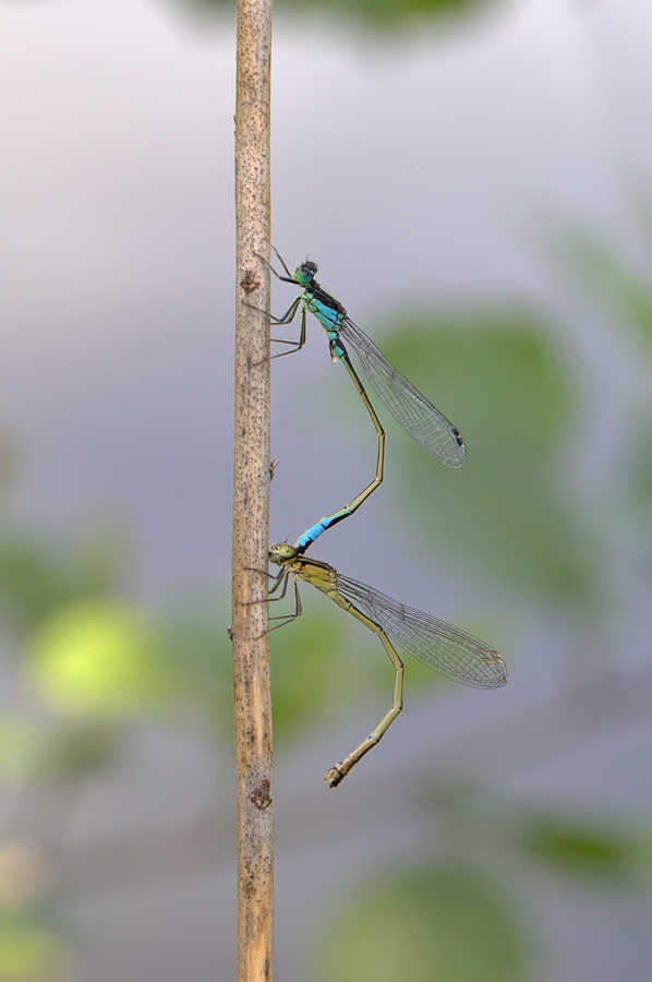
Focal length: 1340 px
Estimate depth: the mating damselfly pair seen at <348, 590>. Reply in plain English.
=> It's roughly 12.6 centimeters from the lens.
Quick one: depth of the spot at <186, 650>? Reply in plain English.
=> The spot at <186, 650> sits about 11.2 centimeters away.
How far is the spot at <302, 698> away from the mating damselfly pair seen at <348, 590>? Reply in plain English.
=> The distance is about 1.5 centimeters.
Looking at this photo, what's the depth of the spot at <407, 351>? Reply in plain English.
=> The camera is 11.7 centimeters from the spot at <407, 351>.
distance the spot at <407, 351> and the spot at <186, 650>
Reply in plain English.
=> Best guess: 3.2 centimeters.
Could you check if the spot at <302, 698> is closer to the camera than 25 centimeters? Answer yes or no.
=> Yes
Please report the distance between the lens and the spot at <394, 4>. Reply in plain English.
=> 12.7 centimeters or so.
